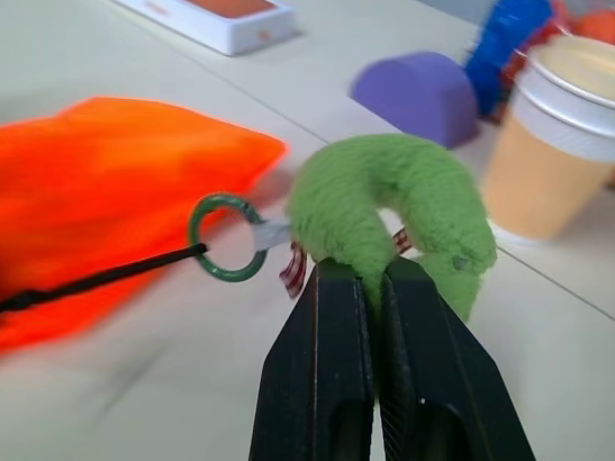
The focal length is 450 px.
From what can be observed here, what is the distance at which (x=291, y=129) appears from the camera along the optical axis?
33.9 cm

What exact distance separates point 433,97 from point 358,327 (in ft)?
1.01

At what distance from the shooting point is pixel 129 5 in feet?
1.44

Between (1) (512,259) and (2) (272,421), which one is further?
(1) (512,259)

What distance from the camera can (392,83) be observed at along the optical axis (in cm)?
35.0

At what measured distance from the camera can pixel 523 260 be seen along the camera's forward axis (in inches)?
10.44

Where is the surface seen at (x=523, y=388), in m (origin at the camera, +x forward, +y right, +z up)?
(0.196, 0.098, -0.072)

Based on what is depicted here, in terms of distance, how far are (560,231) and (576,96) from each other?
0.10 metres

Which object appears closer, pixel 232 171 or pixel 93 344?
pixel 93 344

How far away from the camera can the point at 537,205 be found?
266 mm

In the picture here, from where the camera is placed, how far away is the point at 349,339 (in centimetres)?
6.7

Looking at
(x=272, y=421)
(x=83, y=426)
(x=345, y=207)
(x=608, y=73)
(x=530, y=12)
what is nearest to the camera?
(x=272, y=421)

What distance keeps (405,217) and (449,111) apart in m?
0.27

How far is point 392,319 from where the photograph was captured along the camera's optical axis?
0.234 ft

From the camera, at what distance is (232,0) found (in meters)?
0.43

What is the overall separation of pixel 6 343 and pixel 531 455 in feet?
0.62

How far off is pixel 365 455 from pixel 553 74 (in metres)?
0.23

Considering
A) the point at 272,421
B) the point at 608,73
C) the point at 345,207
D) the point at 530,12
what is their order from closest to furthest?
the point at 272,421 < the point at 345,207 < the point at 608,73 < the point at 530,12

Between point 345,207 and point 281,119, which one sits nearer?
point 345,207

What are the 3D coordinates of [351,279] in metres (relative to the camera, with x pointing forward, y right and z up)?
(0.081, 0.008, -0.009)

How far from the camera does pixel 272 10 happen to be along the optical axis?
43.5cm

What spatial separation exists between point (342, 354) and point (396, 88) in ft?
1.05

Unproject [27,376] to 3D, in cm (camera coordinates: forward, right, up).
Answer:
(16.9, -10.7, -5.6)
